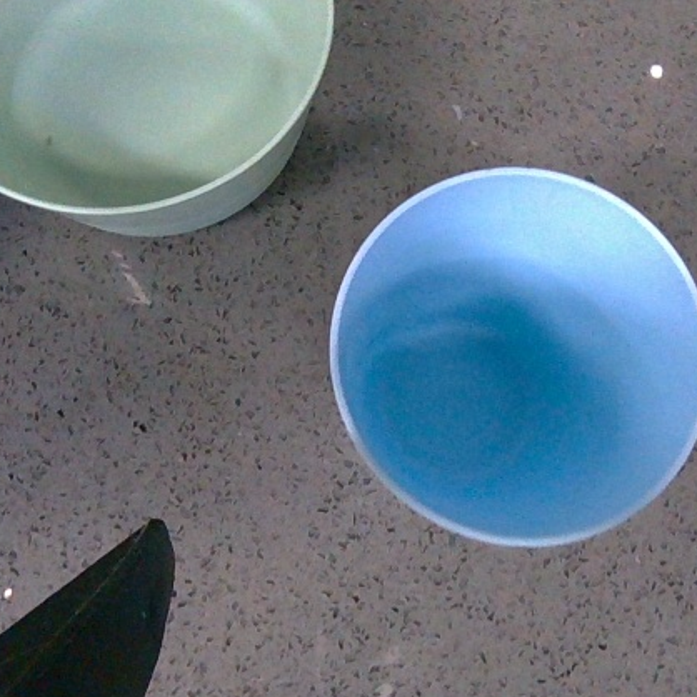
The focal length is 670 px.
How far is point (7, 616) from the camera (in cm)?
19.8
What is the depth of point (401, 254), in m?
0.151
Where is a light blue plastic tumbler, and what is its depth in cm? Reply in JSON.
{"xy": [524, 361], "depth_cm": 21.3}
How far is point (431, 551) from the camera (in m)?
0.207
